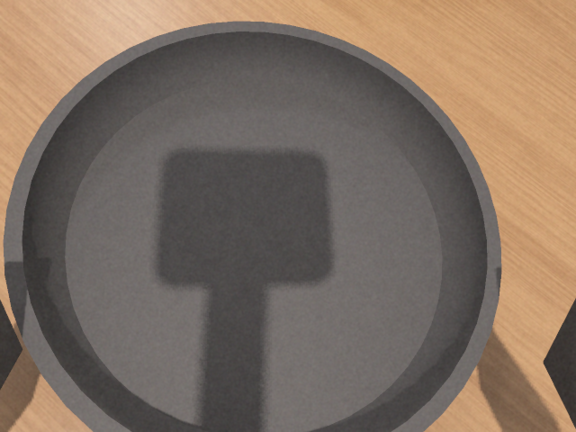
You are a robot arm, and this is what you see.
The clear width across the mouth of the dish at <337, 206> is 11 centimetres.
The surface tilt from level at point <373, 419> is 64 degrees.
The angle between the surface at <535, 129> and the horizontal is 0 degrees.
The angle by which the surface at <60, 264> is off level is 53 degrees.
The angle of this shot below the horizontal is 66 degrees.
